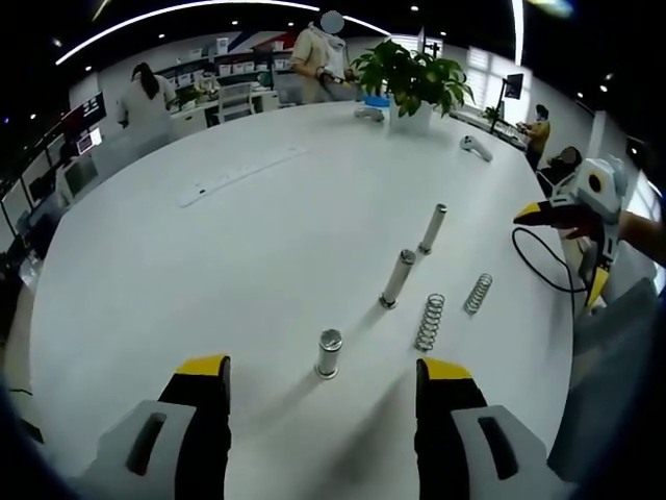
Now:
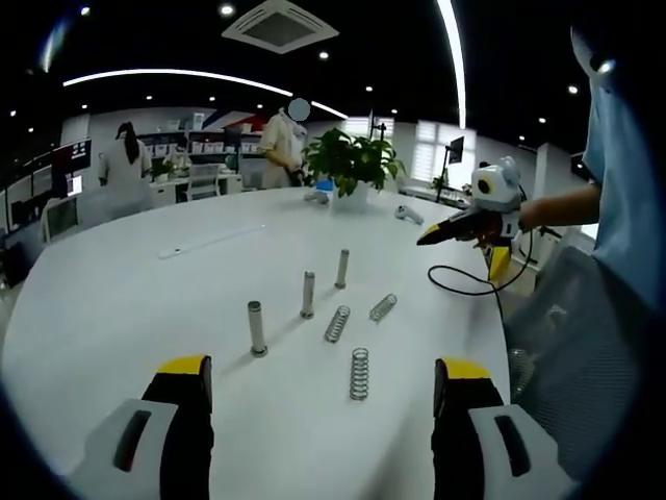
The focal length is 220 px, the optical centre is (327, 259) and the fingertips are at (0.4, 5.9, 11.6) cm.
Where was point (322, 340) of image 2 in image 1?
[409, 346]
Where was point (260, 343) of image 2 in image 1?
[331, 368]
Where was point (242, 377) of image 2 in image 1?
[308, 410]
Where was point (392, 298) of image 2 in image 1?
[487, 279]
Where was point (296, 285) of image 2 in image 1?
[362, 243]
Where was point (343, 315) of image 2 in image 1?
[438, 308]
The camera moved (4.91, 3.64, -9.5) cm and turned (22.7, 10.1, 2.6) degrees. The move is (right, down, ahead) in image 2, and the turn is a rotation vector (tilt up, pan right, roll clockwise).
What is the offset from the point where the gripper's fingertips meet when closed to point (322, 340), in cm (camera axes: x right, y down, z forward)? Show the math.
Match in image 1: (409, 346)
Lens distortion: noticeable, but triangulation still works here
With the camera's turn undone = (409, 346) rotated by (-22.7, -10.1, -2.6) degrees = (390, 459)
Disparity in y = 459 - 340 = 119 px
Pixels from centre = 459 - 259 = 200 px
Depth = (focal length · move down - pixels from centre · move ahead) / disparity = (220 · 3.64 - 200 · (-9.5)) / 119 = (800.8 - (-1900)) / 119 = 2700.8 / 119 = 22.7 cm
Right of the camera ≈ -0.6 cm
Down from the camera ≈ 8.8 cm
From the fingertips = (right, down, depth) - fingertips = (-0.6, 8.8, 22.7) - (0.4, 5.9, 11.6) = (-1.0, 2.9, 11.1) cm
Between the fingers? no
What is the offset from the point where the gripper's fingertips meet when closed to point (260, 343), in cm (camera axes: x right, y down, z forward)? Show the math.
Match in image 1: (331, 368)
Lens distortion: small
With the camera's turn undone = (331, 368) rotated by (-22.7, -10.1, -2.6) degrees = (295, 516)
Disparity in y = 516 - 343 = 173 px
Pixels from centre = 516 - 259 = 257 px
Depth = (focal length · move down - pixels from centre · move ahead) / disparity = (220 · 3.64 - 257 · (-9.5)) / 173 = (800.8 - (-2441.5)) / 173 = 3242.3 / 173 = 18.7 cm
Right of the camera ≈ -6.2 cm
Down from the camera ≈ 7.8 cm
From the fingertips = (right, down, depth) - fingertips = (-6.2, 7.8, 18.7) - (0.4, 5.9, 11.6) = (-6.6, 1.9, 7.1) cm
Between the fingers? no
